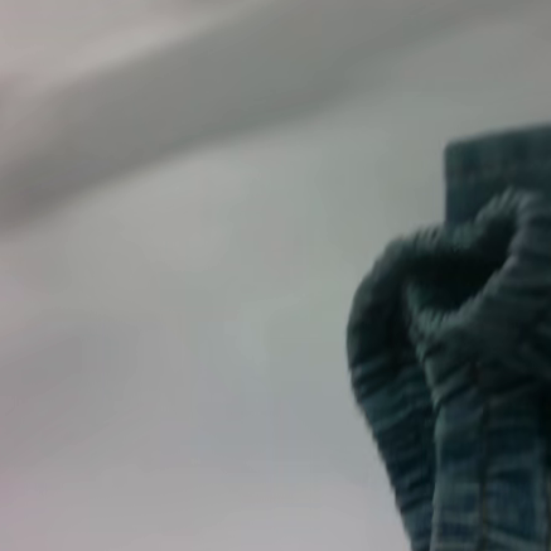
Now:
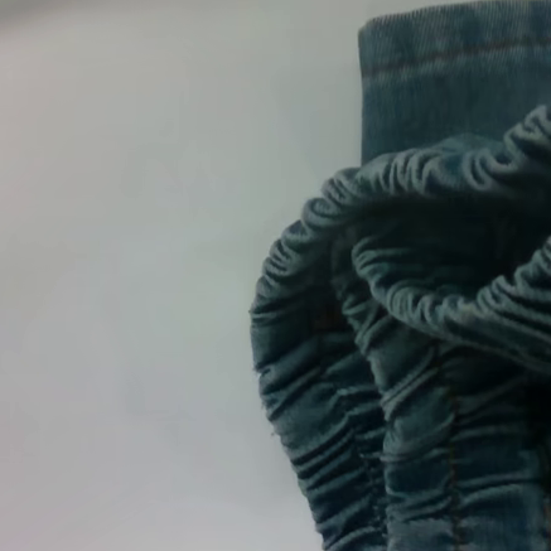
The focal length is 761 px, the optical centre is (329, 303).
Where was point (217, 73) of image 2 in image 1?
[351, 175]
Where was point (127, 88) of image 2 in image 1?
[292, 187]
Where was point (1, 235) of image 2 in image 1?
[207, 282]
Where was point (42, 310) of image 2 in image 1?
[227, 331]
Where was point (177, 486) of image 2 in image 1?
[302, 454]
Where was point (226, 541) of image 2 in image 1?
[332, 495]
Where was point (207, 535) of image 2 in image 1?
[320, 489]
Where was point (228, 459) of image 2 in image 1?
[338, 439]
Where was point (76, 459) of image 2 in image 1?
[240, 430]
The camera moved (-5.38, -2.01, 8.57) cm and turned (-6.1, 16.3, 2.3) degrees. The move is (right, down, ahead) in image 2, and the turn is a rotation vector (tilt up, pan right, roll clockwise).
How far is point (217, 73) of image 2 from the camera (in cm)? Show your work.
In image 1: (351, 175)
Lens distortion: small
With the camera's turn undone = (351, 175) rotated by (6.1, -16.3, -2.3) degrees = (120, 87)
Shift in x = 120 - 217 = -97 px
Pixels from centre = 120 - 329 = -209 px
Depth = (focal length · move right - pixels from centre · move ahead) / shift = (761 · (-5.38) - (-209) · 8.57) / (-97) = (-4094.18 - (-1791.13)) / (-97) = -2303.05 / (-97) = 23.7 cm
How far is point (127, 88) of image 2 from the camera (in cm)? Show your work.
In image 1: (292, 187)
Lens distortion: small
With the camera's turn undone = (292, 187) rotated by (6.1, -16.3, -2.3) degrees = (55, 99)
Shift in x = 55 - 127 = -72 px
Pixels from centre = 55 - 329 = -274 px
Depth = (focal length · move right - pixels from centre · move ahead) / shift = (761 · (-5.38) - (-274) · 8.57) / (-72) = (-4094.18 - (-2348.18)) / (-72) = -1746 / (-72) = 24.2 cm
